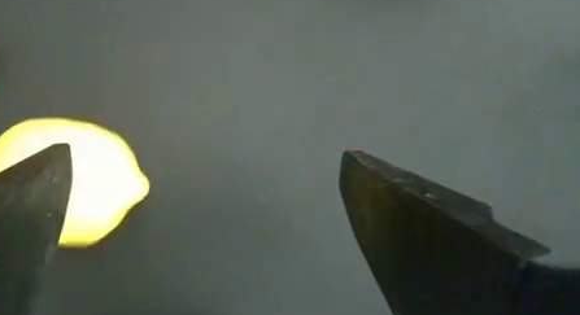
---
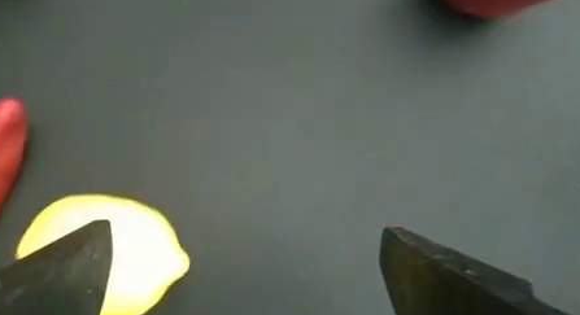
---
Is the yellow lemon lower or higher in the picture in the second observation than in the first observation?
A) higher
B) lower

B

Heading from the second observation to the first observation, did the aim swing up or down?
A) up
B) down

B

